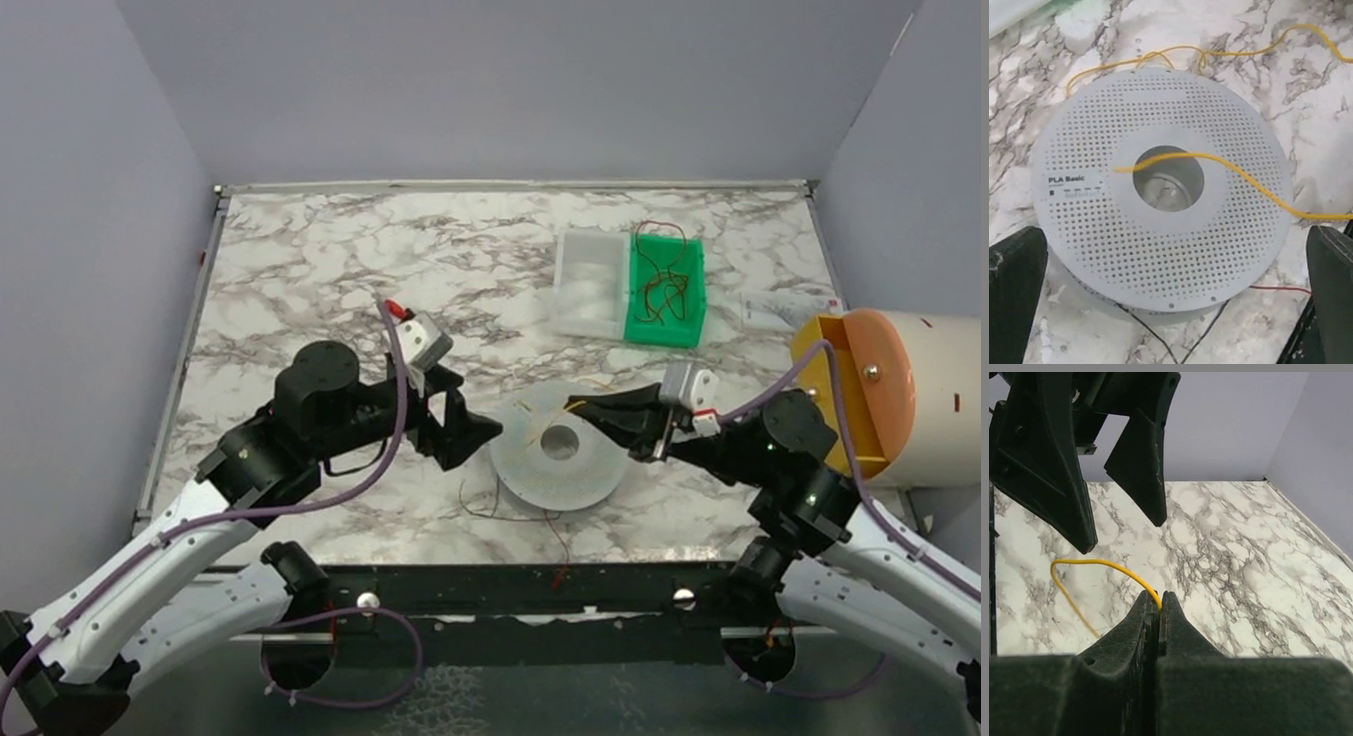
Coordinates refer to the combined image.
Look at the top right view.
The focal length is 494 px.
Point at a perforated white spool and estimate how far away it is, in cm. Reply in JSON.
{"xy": [1160, 239], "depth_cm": 35.2}
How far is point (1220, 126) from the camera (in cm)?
40.3
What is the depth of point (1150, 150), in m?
0.383
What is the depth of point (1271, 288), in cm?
40.6
